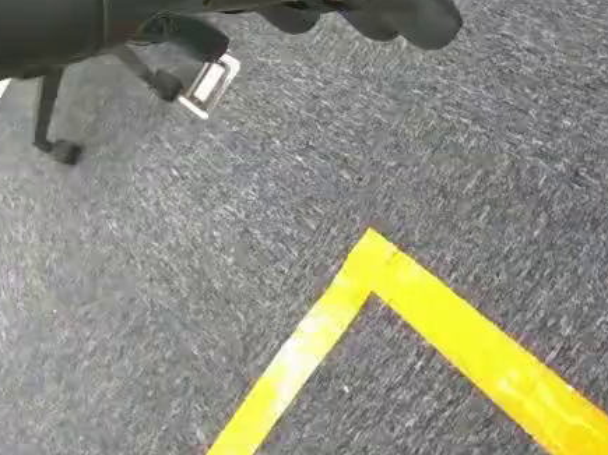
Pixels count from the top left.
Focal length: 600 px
**Question:** which one closer to camera, point (87, 137) or point (549, 94)?
**Answer:** point (549, 94)

**Question:** distance from point (549, 94) to point (87, 137)? Use centimetres.
**Answer:** 69.7 centimeters

**Question:** Need the farther of point (340, 88) and point (573, 116) from the camera.
**Answer:** point (340, 88)

**Question:** What's the z-distance of point (13, 166) from the camera? Use centimetres.
**Answer:** 105.5 centimeters

